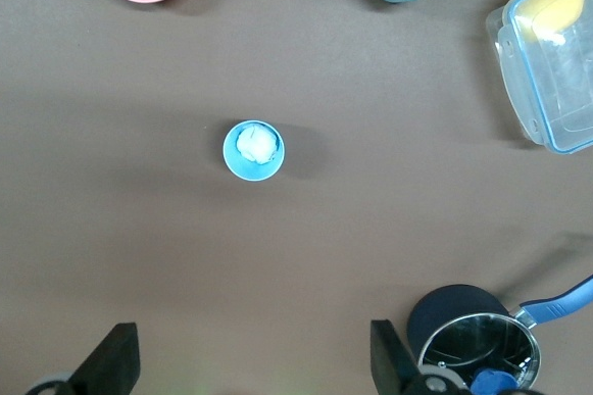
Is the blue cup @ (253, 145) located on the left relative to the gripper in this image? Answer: yes
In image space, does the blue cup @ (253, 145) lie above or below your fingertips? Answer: above
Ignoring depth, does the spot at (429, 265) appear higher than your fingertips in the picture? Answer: yes
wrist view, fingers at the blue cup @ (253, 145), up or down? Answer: up
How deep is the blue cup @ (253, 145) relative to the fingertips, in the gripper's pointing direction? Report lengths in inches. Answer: about 15.2 inches
